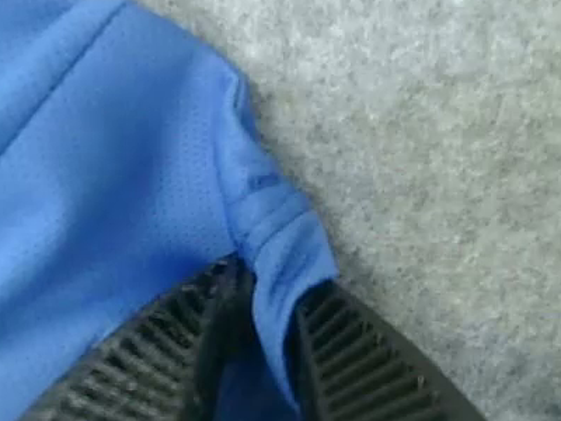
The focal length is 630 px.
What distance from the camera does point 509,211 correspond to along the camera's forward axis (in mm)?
128

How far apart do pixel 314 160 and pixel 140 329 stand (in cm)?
4.7

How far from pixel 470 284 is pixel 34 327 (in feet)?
0.296

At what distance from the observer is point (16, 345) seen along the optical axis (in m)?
0.131

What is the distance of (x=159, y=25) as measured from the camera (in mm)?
125

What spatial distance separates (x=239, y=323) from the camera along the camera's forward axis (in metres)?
0.129

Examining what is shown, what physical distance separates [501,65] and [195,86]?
0.202 feet

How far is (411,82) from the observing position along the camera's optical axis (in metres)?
0.125

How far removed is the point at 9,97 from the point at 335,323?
76 millimetres

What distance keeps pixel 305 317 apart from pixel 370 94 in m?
0.046

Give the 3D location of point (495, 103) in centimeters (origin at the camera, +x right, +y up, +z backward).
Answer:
(4.3, 2.1, -12.3)

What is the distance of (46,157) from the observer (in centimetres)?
12.7

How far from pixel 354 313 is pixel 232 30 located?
0.060 meters

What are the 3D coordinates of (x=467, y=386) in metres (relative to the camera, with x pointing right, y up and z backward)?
(0.041, -0.039, -0.137)

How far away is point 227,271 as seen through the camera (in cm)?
13.0

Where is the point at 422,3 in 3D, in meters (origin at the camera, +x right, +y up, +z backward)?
(0.028, 0.040, -0.121)

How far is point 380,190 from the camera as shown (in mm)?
129

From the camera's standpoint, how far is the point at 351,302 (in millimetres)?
122
